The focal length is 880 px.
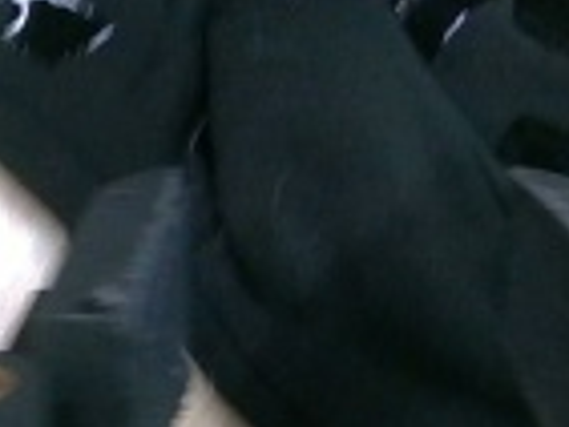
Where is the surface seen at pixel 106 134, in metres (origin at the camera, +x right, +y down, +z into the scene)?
(-0.026, -0.012, 0.127)

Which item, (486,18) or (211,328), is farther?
(486,18)

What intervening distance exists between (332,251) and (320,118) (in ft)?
0.07

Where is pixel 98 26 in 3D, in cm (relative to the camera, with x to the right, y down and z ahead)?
(-2.9, -2.9, 13.6)

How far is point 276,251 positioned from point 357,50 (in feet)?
0.13

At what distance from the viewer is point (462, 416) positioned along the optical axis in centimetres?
10.7

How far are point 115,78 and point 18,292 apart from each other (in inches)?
1.38

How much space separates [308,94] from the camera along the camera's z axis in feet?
0.42

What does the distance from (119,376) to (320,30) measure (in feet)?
0.27

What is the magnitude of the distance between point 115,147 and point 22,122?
1.4cm

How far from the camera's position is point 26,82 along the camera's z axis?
0.13 m

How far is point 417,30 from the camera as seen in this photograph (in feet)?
0.47

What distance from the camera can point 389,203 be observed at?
0.383ft

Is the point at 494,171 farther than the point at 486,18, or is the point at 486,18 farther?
the point at 486,18

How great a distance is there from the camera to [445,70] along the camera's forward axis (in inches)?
5.57

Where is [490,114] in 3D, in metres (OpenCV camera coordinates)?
(0.033, -0.016, 0.139)

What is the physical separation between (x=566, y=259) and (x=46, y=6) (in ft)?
0.29

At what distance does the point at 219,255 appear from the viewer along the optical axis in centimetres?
11.9

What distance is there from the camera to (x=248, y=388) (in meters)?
0.11

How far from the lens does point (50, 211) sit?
12.6 centimetres
